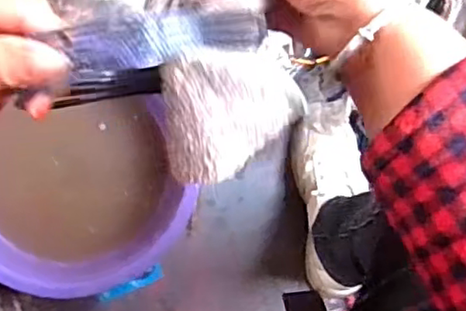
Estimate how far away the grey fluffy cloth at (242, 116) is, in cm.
32.0
